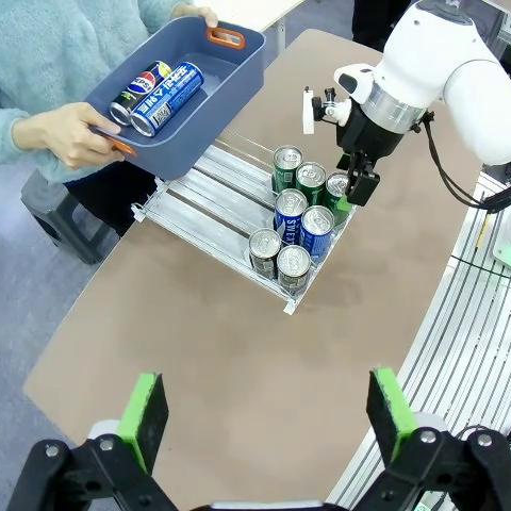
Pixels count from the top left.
1. Would a rightward swipe starting at the blue-and-white can located at (184, 82), as seen by the camera, head toward the black aluminium drink can located at (264, 240)?
Yes
2. Would it be wrong to deny that the blue-and-white can located at (184, 82) is to the right of the black aluminium drink can located at (264, 240), from the camera's perspective?
No
